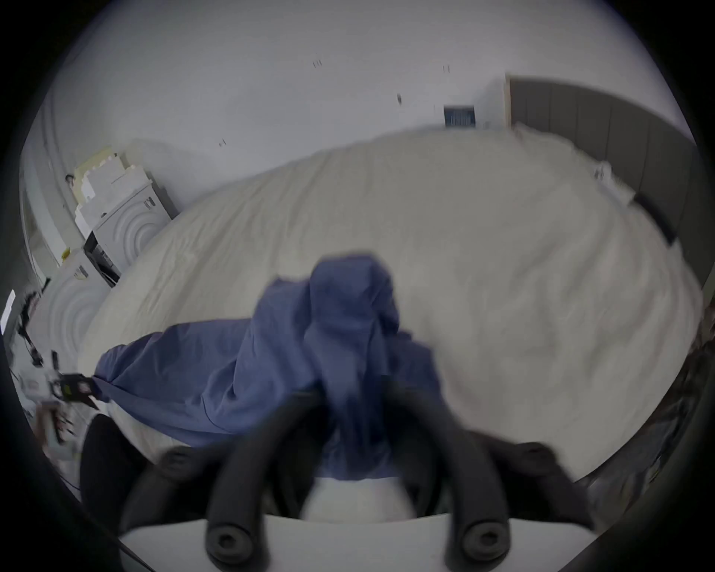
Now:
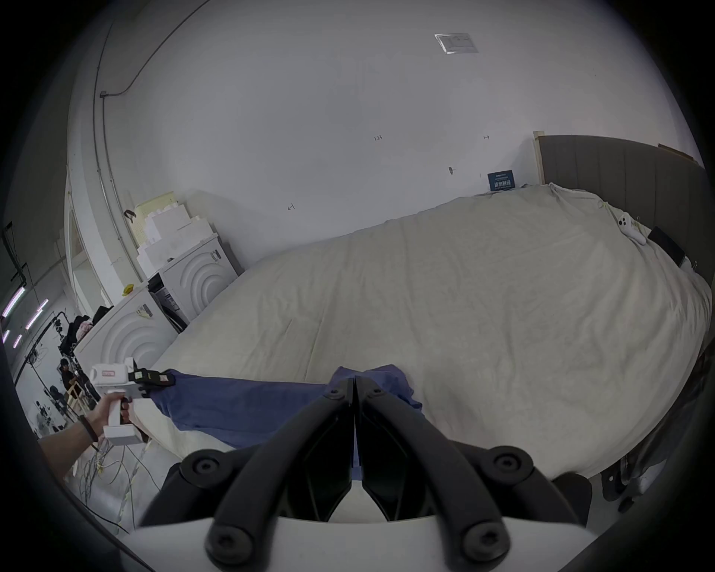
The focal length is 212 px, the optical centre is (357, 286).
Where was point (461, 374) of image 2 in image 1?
hidden
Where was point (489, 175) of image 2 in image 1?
[446, 108]
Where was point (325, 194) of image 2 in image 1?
[257, 125]
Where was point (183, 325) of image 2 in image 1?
[116, 279]
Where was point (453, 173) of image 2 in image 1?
[402, 103]
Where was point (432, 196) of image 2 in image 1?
[375, 125]
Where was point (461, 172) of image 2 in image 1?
[411, 102]
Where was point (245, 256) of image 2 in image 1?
[179, 199]
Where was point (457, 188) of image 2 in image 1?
[406, 118]
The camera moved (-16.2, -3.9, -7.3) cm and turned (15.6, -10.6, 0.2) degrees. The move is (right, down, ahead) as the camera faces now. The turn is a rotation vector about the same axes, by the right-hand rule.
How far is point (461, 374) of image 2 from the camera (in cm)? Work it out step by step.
In image 1: hidden, so can't triangulate
Depth by eye ≈ 27.7 cm
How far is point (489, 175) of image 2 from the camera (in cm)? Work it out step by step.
In image 1: (446, 108)
Lens distortion: too large to triangulate
Depth by eye ≈ 97.6 cm
